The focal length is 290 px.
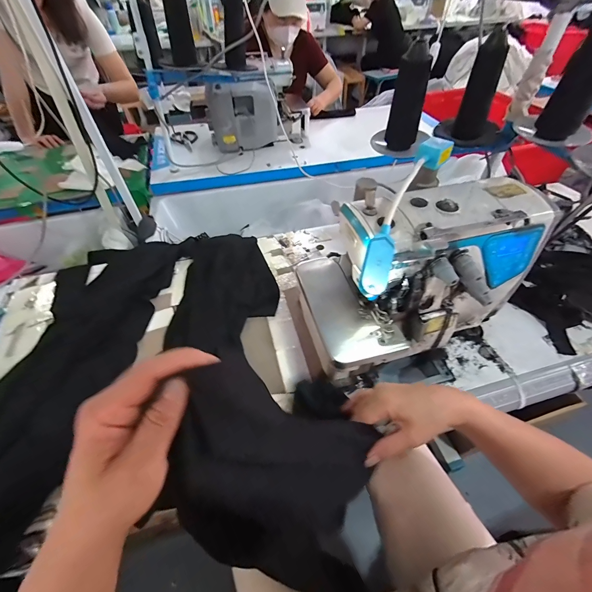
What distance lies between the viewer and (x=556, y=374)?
49.8cm

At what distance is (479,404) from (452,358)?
0.646 feet

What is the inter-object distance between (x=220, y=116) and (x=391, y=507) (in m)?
1.171

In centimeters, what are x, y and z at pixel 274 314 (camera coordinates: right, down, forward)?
(-4.2, 3.8, 58.5)

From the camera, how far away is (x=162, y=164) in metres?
1.009

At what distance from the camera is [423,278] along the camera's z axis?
406 millimetres

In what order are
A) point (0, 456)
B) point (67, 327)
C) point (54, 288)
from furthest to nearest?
point (54, 288) → point (67, 327) → point (0, 456)

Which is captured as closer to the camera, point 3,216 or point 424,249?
point 424,249

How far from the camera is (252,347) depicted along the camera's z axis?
0.528 metres

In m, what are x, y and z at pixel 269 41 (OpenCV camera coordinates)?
(-0.111, -1.076, 1.241)

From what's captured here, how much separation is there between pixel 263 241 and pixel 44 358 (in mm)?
485

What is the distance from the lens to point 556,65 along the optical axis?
82.5cm

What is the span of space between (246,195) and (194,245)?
1.240 ft

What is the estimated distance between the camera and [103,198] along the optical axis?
29.75 inches

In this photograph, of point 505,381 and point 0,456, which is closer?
point 0,456

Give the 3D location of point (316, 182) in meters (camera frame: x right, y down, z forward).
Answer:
(0.067, -0.381, 0.986)

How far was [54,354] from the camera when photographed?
20.31 inches

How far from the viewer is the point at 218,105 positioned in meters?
0.972

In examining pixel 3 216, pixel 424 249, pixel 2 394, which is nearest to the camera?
pixel 424 249

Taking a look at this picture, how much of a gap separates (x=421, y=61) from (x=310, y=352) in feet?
1.732

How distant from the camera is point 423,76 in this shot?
50.8 centimetres

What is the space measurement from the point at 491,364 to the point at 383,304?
0.793 ft

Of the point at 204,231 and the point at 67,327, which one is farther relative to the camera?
the point at 204,231
